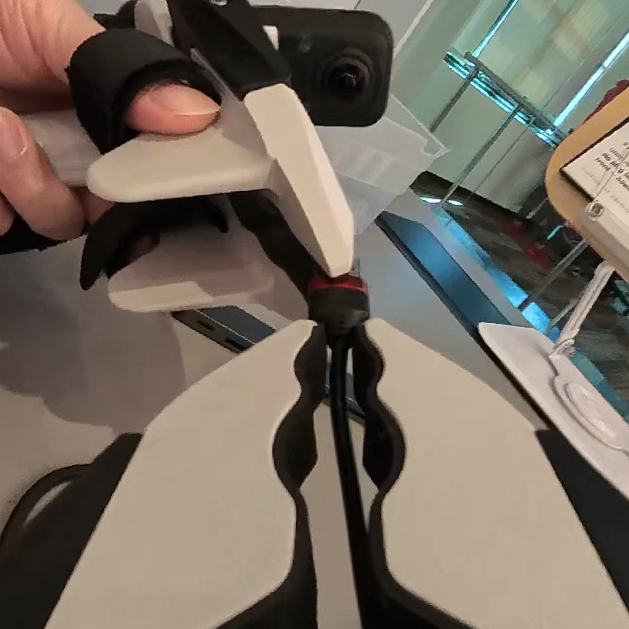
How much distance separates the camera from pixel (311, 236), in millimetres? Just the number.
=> 155
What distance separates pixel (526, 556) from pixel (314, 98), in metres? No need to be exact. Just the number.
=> 0.24
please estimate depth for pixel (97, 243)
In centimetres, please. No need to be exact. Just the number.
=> 20
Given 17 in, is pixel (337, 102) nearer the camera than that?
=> Yes
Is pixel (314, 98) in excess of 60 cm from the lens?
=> No
